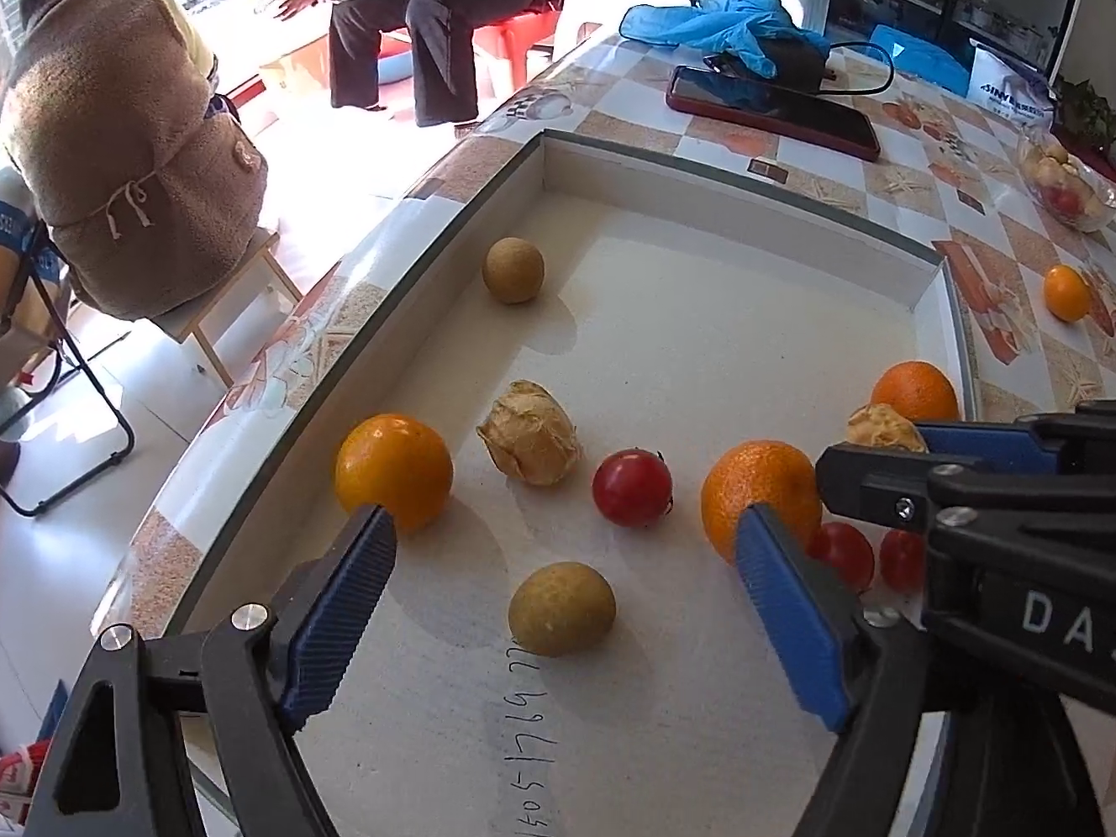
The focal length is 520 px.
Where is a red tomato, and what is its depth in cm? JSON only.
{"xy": [629, 489], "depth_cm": 13.9}
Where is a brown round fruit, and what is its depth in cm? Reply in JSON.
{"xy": [513, 265], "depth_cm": 19.4}
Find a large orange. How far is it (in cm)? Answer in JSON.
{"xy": [392, 462], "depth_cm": 13.4}
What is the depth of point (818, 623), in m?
0.067
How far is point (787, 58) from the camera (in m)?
0.334
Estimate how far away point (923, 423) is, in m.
0.125
